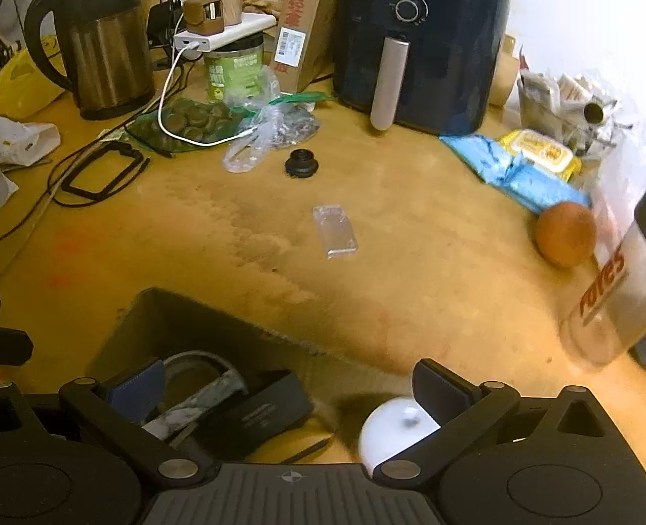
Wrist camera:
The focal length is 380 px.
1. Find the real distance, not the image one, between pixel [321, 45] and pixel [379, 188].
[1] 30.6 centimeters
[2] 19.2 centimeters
1
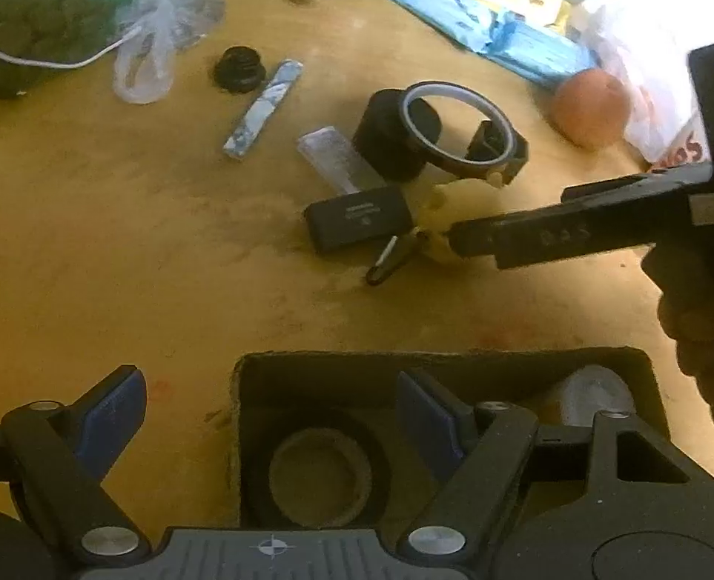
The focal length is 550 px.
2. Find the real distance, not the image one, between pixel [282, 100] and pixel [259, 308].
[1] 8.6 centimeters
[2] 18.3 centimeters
2
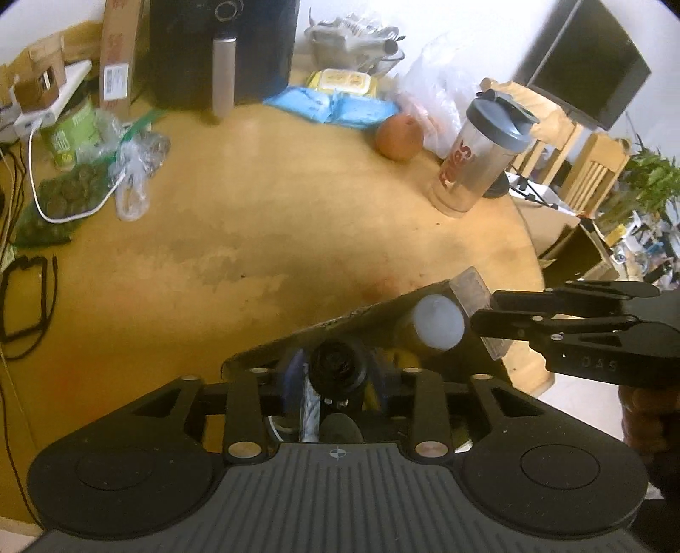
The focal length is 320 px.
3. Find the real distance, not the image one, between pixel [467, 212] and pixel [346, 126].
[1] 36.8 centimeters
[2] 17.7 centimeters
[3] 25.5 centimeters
3
